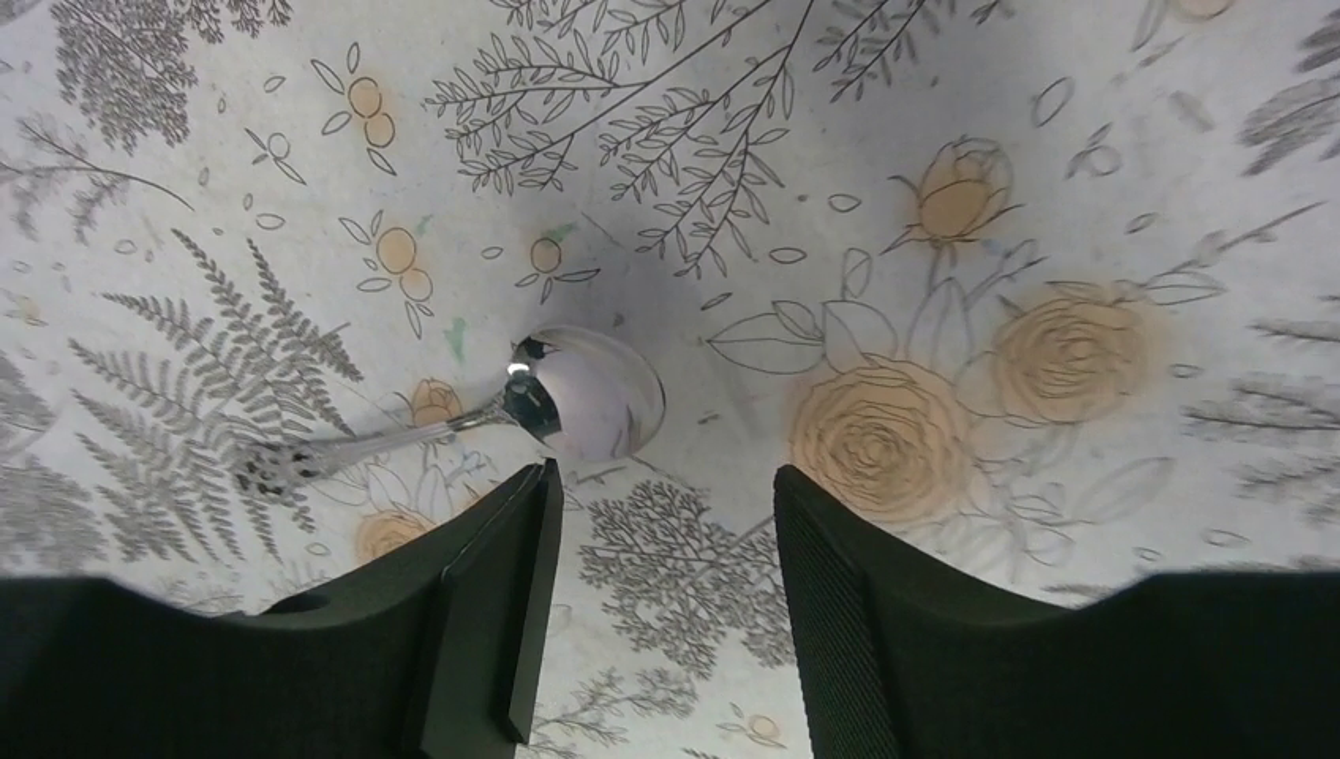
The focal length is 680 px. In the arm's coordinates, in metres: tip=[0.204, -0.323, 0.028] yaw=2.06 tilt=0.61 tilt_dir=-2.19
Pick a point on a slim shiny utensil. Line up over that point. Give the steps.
Slim shiny utensil: at (579, 396)
Where the gripper would land: (686, 439)
Gap right in the picture: about -0.023 m
Gap up in the picture: about 0.012 m
Picture right, in the arm's axes = (cos(yaw), sin(yaw)) = (cos(2.06), sin(2.06)) = (-0.470, 0.883)
Picture up, in the arm's axes = (-sin(yaw), cos(yaw)) = (-0.883, -0.470)
Move = gap right * picture right + gap up * picture up = -0.023 * (-0.470, 0.883) + 0.012 * (-0.883, -0.470) = (0.000, -0.026) m
Goal = tip + move = (0.204, -0.323) + (0.000, -0.026) = (0.204, -0.349) m
Distance to move = sqrt(0.000^2 + (-0.026)^2) = 0.026 m
Lined up to begin with (within 0.02 m)? 0.026 >= 0.02, so no
